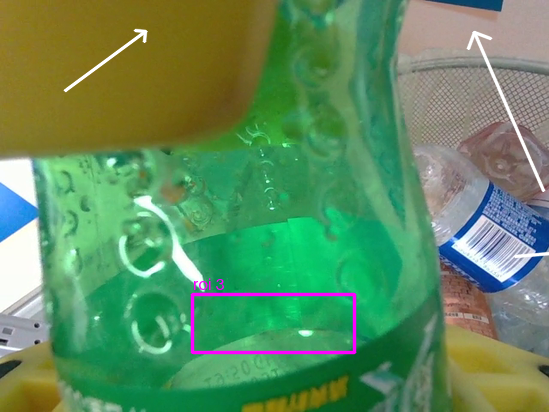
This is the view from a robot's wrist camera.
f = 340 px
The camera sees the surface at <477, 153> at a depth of 24.0 cm.
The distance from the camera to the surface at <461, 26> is 59.9 cm.
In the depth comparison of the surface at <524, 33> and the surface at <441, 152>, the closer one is the surface at <441, 152>.
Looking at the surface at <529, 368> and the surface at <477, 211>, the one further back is the surface at <477, 211>.
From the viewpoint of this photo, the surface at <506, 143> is 23.6 cm away.
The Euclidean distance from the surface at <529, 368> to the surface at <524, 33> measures 65.3 cm.
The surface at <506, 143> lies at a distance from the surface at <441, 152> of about 6.1 cm.
